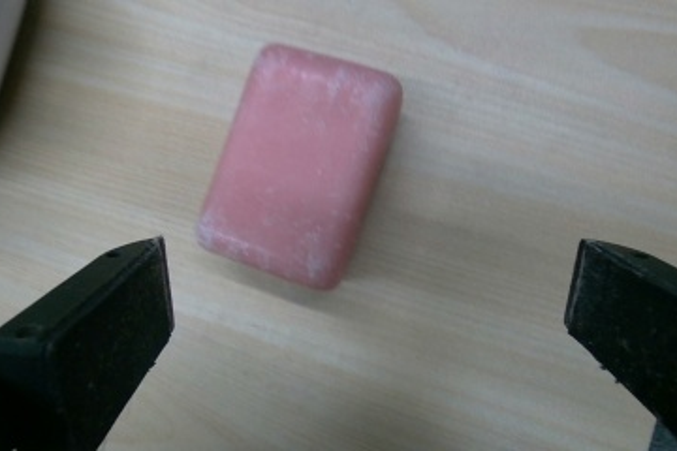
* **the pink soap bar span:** 7.4 centimeters
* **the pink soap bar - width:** 5.1 centimeters
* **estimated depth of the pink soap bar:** 13.4 centimeters
